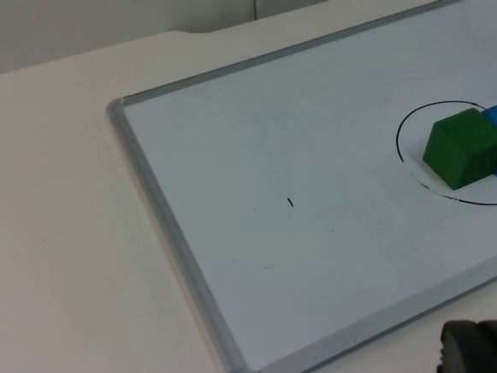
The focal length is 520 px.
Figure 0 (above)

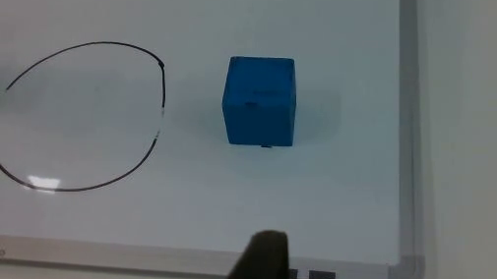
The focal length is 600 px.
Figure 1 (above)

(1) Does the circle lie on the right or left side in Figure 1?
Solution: left
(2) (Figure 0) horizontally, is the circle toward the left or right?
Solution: right
